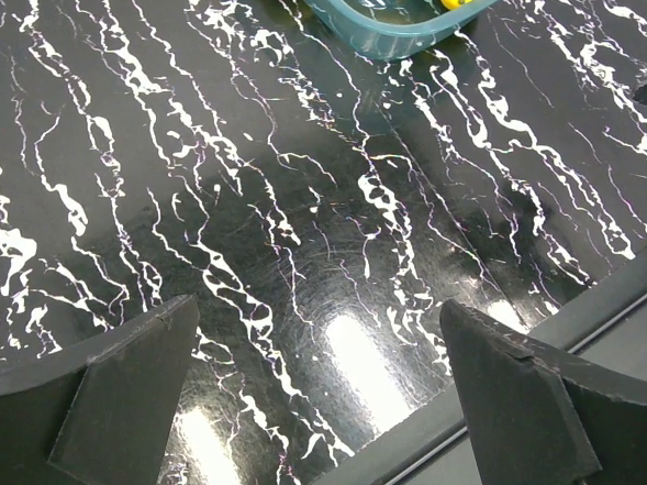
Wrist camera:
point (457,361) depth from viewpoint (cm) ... 13.4
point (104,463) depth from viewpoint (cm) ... 9.2
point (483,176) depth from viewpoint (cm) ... 42.6
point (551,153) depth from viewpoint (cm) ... 44.2
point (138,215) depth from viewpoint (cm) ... 37.9
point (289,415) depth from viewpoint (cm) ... 34.4
